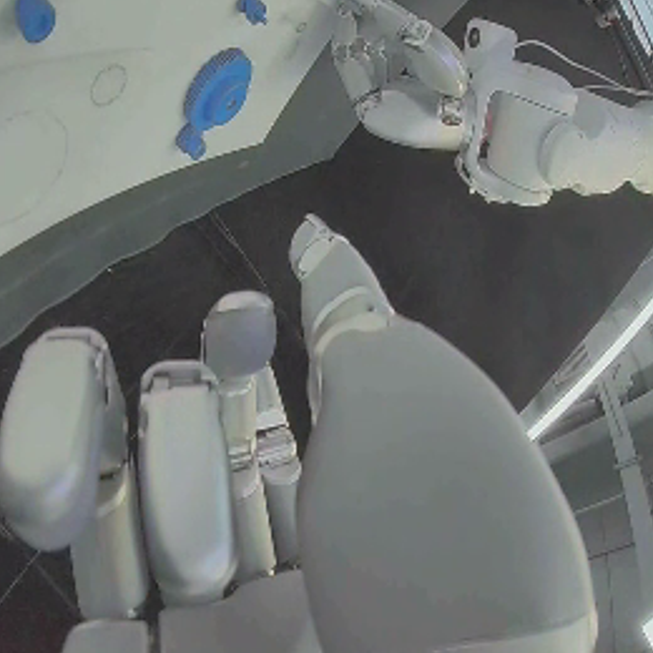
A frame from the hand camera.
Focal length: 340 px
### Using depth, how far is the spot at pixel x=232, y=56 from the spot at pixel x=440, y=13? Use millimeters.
482 mm

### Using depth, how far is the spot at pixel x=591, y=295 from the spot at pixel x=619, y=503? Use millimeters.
1904 mm

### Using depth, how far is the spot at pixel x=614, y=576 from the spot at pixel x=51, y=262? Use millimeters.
3291 mm

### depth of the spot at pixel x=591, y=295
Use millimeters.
1101 mm

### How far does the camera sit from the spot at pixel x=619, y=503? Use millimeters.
1896 mm

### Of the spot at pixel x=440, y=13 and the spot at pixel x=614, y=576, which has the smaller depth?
The spot at pixel x=440, y=13

